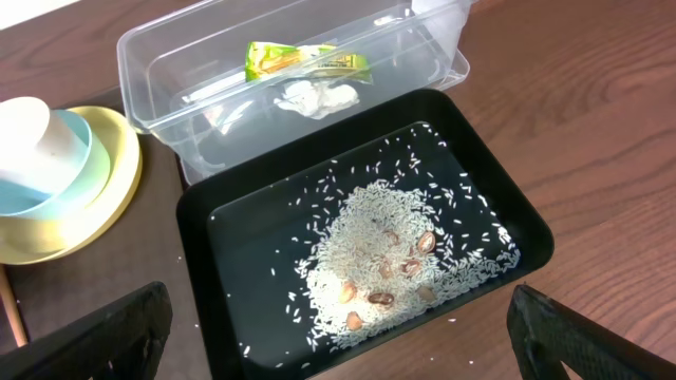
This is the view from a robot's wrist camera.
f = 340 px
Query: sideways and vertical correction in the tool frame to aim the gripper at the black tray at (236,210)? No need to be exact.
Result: Move the gripper 4 inches to the left and 3 inches down.
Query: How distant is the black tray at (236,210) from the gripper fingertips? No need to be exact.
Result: Something like 10 inches.
